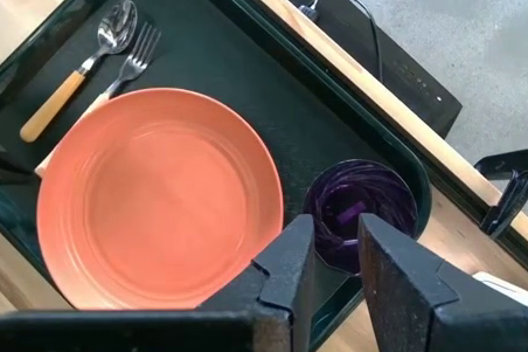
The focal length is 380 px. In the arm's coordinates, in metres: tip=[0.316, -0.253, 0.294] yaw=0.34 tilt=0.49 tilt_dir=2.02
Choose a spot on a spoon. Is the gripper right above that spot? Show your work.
Spoon: pixel (116, 29)
Going straight down, the gripper lands at: (330, 217)
Offset right in the picture ≈ -0.236 m
Offset up in the picture ≈ 0.203 m
Picture right, in the arm's axes = (cos(yaw), sin(yaw)) = (cos(0.34), sin(0.34)) = (0.943, 0.333)
Picture up, in the arm's axes = (-sin(yaw), cos(yaw)) = (-0.333, 0.943)
Move = offset right * picture right + offset up * picture up = -0.236 * (0.943, 0.333) + 0.203 * (-0.333, 0.943) = (-0.290, 0.113) m
Goal = tip + move = (0.316, -0.253) + (-0.290, 0.113) = (0.026, -0.140) m
Length of the move = sqrt((-0.290)^2 + 0.113^2) = 0.311 m
Lined up (within 0.02 m)? 0.311 >= 0.02, so no
